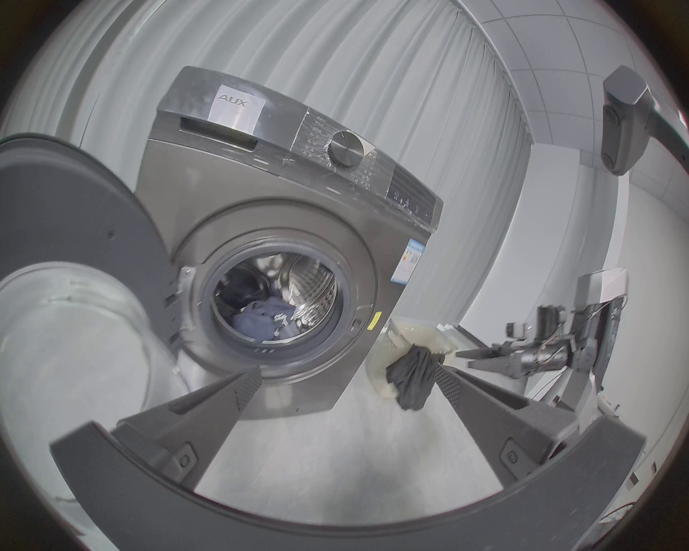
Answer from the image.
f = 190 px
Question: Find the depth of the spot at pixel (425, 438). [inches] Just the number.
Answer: 25.3

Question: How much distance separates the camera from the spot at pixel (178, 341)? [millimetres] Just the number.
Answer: 289

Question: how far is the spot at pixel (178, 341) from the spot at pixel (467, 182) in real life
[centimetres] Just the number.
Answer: 182.0

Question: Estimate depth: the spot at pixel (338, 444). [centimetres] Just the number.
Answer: 53.2

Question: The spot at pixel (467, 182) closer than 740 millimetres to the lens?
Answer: no

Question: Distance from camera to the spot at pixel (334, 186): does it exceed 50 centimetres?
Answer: no

